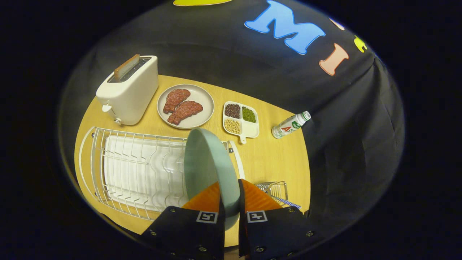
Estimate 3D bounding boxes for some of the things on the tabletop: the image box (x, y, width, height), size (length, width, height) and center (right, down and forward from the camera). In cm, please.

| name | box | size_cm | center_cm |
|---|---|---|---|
| white divided dish | [222, 101, 37, 43] | [19.3, 14.1, 1.8] | [4.3, -3.7, 45.9] |

